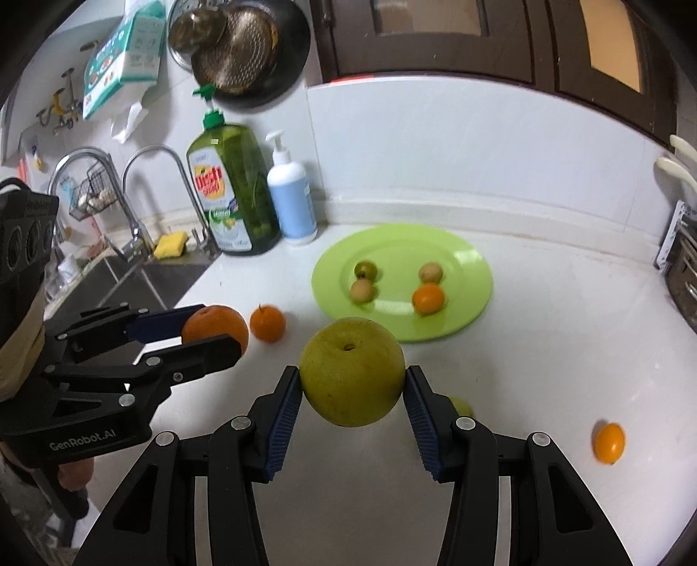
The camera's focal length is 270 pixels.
<question>Estimate the width of the big green apple-like fruit @ column 352, row 371: is it below 7.9 cm?
a) No
b) Yes</question>
<answer>b) Yes</answer>
<question>In terms of the image's left and right, which way does the yellow sponge go to reach the big green apple-like fruit @ column 352, row 371?
a) left
b) right</question>
<answer>b) right</answer>
<question>What horizontal direction, left or right, takes the yellow sponge to the white pump bottle @ column 291, row 200 in this picture?
a) left
b) right</question>
<answer>b) right</answer>
<question>Given the big green apple-like fruit @ column 352, row 371, is the dish soap bottle @ column 233, row 192 left or right of it in the image?
a) left
b) right</question>
<answer>a) left</answer>
<question>To get the white pump bottle @ column 291, row 200 over to the big green apple-like fruit @ column 352, row 371, would it have to move closer to the camera or farther from the camera?
a) farther
b) closer</question>
<answer>b) closer</answer>
<question>quick depth q: does the big green apple-like fruit @ column 352, row 371 need to go farther from the cam or closer to the cam to get to the dish soap bottle @ column 233, row 192?
a) farther
b) closer</question>
<answer>a) farther</answer>
